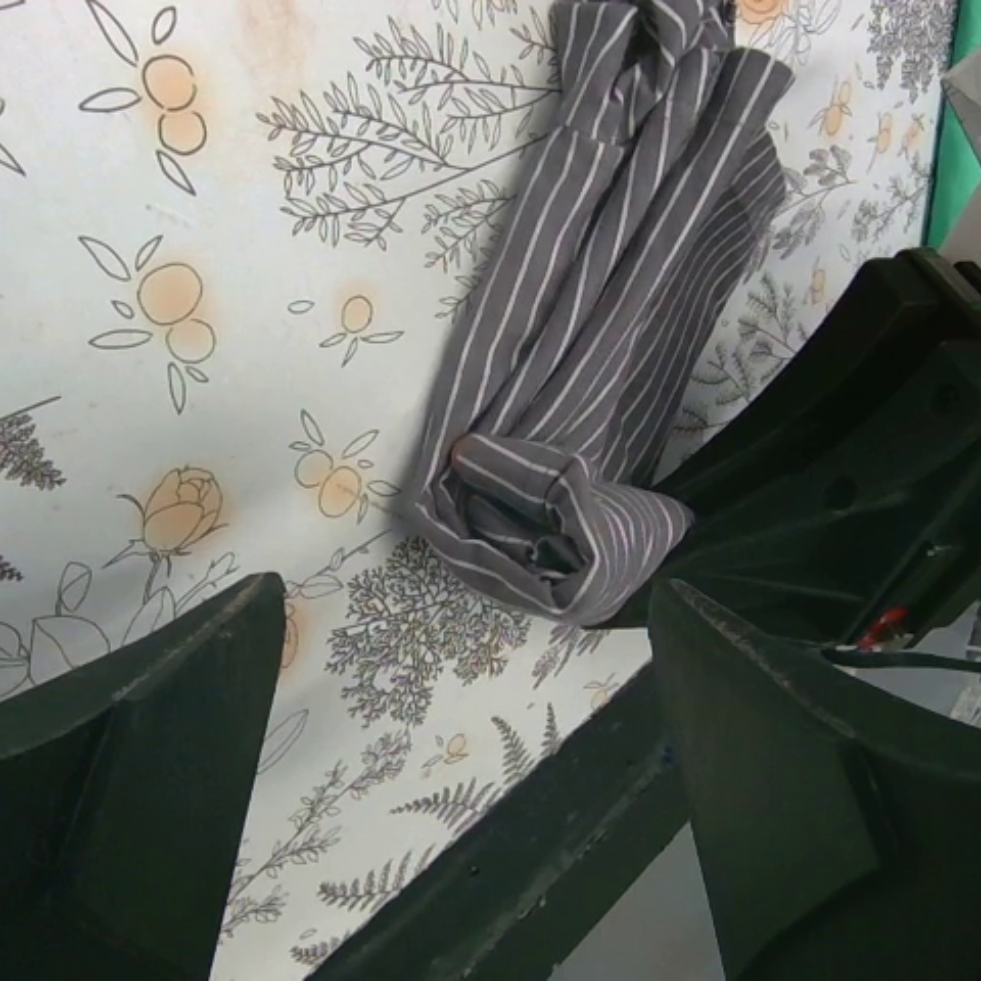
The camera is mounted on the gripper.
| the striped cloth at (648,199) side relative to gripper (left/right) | right |
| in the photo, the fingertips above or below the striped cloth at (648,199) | below |
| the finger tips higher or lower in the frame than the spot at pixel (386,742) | higher |
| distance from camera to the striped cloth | 20.9 centimeters |
